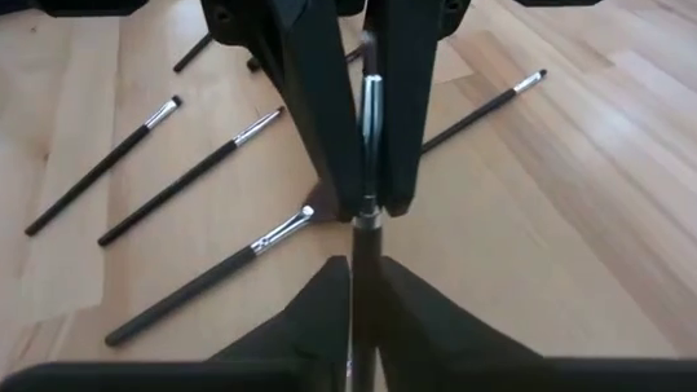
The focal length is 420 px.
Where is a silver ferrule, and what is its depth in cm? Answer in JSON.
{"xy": [298, 220], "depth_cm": 24.0}
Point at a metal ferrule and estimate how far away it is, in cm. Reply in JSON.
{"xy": [168, 108], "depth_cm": 31.7}
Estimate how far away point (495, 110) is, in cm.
28.6
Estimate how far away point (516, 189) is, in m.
0.242
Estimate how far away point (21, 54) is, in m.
0.396
